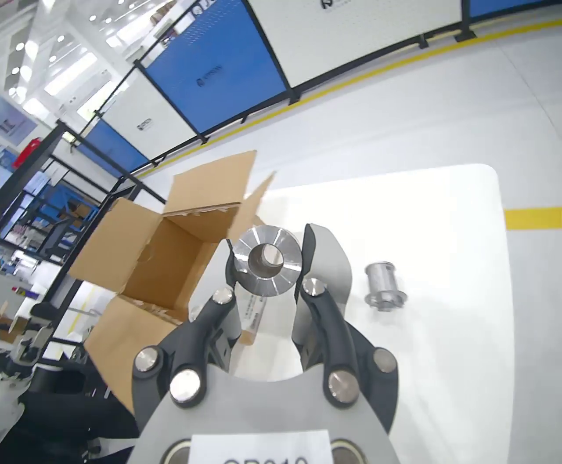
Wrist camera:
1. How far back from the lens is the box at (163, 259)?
approximately 56 cm
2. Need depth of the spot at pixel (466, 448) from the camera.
approximately 21 cm
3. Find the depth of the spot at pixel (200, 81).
approximately 238 cm
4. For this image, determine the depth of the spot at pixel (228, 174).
approximately 46 cm
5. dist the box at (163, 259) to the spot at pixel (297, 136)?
approximately 173 cm
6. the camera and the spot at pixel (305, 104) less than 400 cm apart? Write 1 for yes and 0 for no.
1
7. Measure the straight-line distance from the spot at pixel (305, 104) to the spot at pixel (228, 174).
approximately 213 cm
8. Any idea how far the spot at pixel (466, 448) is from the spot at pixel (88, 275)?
approximately 71 cm
